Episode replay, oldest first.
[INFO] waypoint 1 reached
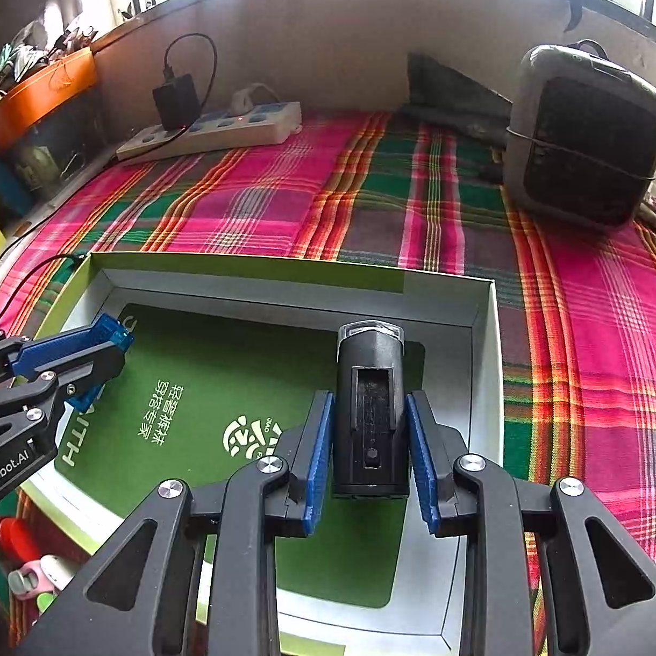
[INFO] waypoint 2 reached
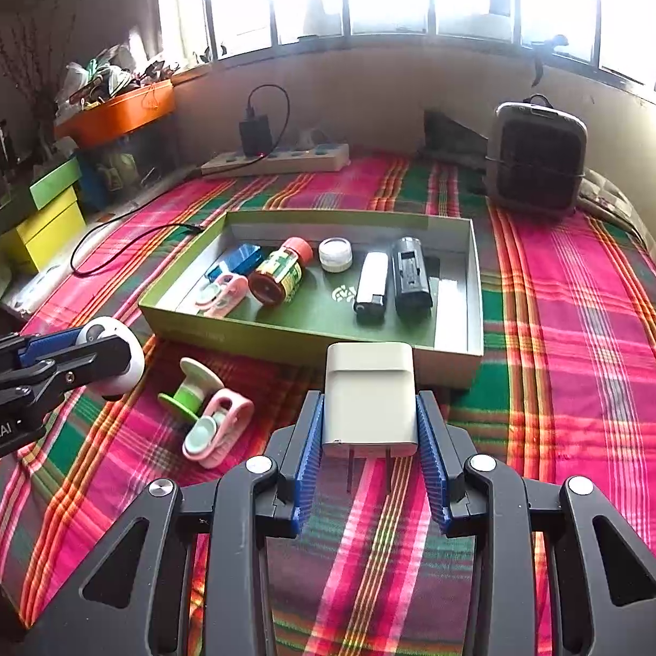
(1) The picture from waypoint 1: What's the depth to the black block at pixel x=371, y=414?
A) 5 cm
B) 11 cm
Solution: B) 11 cm
